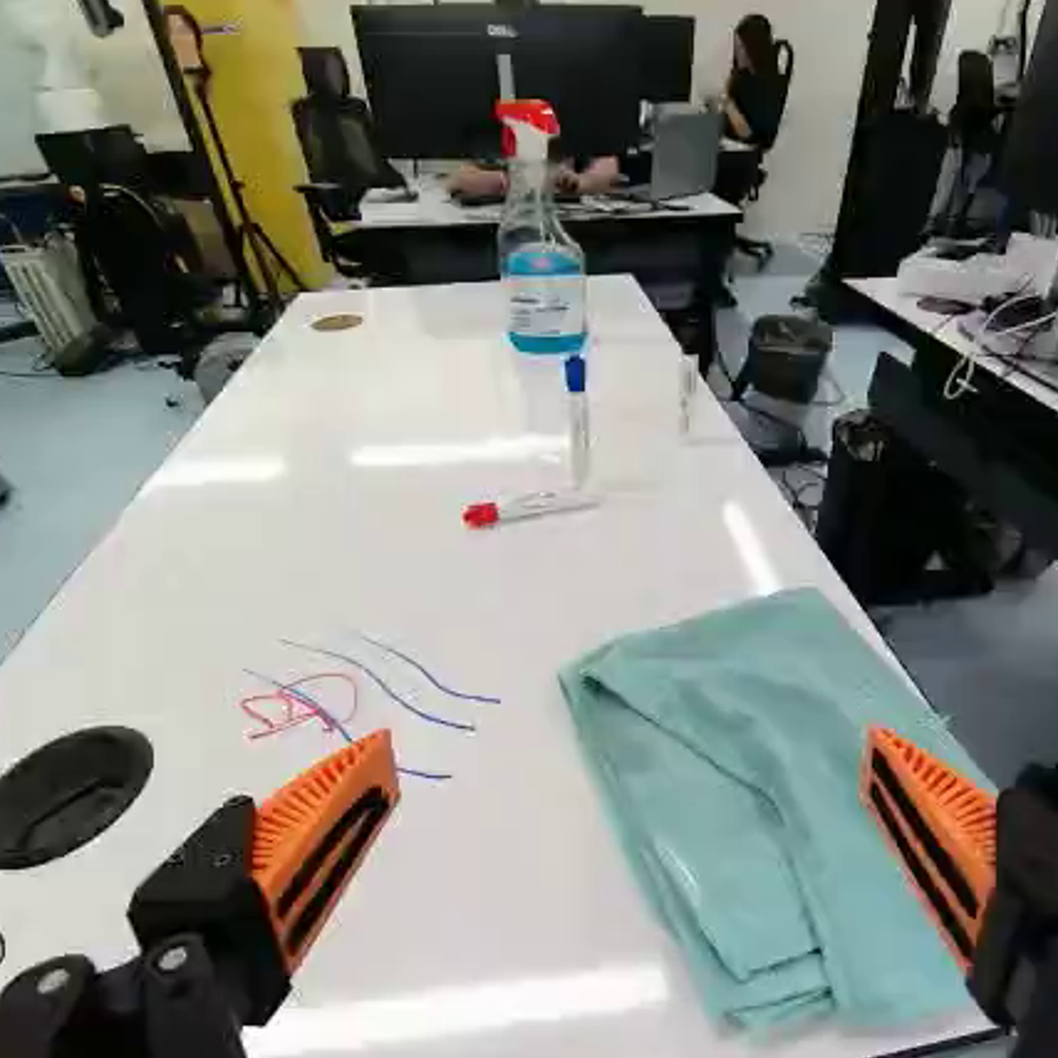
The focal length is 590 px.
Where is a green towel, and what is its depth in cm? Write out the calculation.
Position in the image: (764, 801)
Edges: (717, 610), (899, 1025)
Apparent size = √((899 − 717)² + (1025 − 610)²) = 453 px
Physical size ≈ 23.9 cm
Distance = focal length × physical size ÷ apparent size = 590 × 23.9 ÷ 453 = 31.1 cm
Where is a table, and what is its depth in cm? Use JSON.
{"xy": [476, 910], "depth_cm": 28.2}
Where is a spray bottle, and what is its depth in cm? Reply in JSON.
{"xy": [543, 283], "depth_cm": 76.1}
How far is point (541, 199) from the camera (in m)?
0.710
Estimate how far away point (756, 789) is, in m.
0.313
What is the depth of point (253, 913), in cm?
11.4
